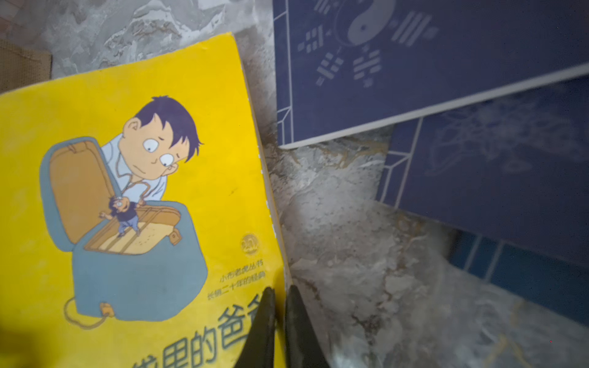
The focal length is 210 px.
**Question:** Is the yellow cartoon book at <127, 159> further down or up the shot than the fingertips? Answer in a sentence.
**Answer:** In the shot, the yellow cartoon book at <127, 159> appears further up.

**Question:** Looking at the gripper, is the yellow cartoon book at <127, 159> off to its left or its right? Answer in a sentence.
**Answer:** With respect to the fingers, the yellow cartoon book at <127, 159> is located on the left.

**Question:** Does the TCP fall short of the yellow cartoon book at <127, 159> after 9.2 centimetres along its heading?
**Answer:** nope

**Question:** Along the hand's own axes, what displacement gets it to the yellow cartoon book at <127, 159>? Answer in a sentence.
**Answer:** Using the gripper's own axes, the move from the fingertips to the yellow cartoon book at <127, 159> is 8.8 centimetres left, 4.6 centimetres up and 4.6 centimetres forward.

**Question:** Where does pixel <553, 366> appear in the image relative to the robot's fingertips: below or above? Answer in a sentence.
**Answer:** Pixel <553, 366> appears below the robot's fingertips in the image.

